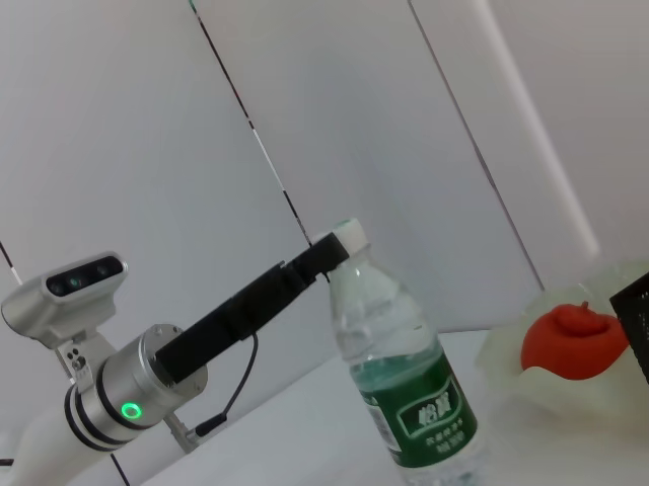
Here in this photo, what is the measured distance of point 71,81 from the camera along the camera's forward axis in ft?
2.818

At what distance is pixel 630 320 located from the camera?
34.6 cm

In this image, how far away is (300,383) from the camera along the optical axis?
35.81 inches

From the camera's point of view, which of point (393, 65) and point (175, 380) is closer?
point (175, 380)

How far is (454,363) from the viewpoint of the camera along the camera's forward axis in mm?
692

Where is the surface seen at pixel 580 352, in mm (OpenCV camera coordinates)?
(184, 80, 457)

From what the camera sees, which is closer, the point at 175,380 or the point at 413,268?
the point at 175,380

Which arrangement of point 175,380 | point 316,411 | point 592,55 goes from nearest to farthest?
point 175,380, point 592,55, point 316,411

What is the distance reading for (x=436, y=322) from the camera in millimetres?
842

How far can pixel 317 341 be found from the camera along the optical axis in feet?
3.219

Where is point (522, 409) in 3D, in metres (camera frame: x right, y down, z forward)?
(0.156, 0.135, 0.505)

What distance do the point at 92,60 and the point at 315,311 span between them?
0.496 metres

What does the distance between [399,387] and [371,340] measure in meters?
0.032

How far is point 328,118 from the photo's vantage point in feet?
2.755

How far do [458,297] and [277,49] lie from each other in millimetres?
424

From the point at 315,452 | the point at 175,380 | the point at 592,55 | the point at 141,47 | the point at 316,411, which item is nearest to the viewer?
the point at 175,380

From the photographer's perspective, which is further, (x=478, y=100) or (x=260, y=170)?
(x=260, y=170)

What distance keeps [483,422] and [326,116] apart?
479 mm

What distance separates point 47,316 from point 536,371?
33.6 cm

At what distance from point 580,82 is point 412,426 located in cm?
35.9

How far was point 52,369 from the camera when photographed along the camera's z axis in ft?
2.642

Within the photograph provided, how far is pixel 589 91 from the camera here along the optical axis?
0.551 m

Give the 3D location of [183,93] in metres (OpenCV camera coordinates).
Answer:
(-0.224, -0.228, 0.933)
